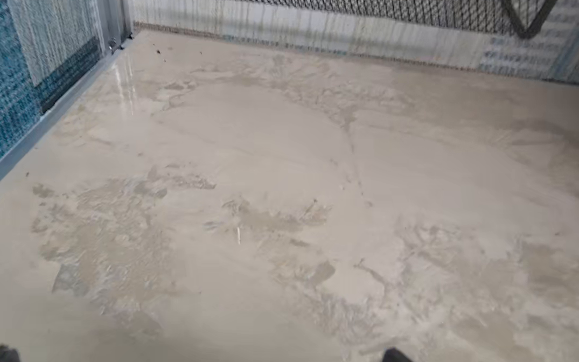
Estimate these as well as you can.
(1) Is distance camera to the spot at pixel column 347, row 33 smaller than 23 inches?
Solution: Yes.
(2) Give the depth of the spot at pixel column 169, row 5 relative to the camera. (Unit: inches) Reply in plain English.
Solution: 16.7 inches from the camera.
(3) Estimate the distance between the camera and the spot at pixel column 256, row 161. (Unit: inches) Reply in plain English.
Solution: Its depth is about 11.3 inches.
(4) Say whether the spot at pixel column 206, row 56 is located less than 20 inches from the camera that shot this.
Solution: Yes.
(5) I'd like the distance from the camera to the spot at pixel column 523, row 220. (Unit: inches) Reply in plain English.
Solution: It's 11.4 inches away.
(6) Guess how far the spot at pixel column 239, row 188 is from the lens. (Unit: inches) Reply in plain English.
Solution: The spot at pixel column 239, row 188 sits about 10.4 inches away.
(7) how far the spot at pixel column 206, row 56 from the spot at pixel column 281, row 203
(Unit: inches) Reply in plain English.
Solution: 8.3 inches or so.
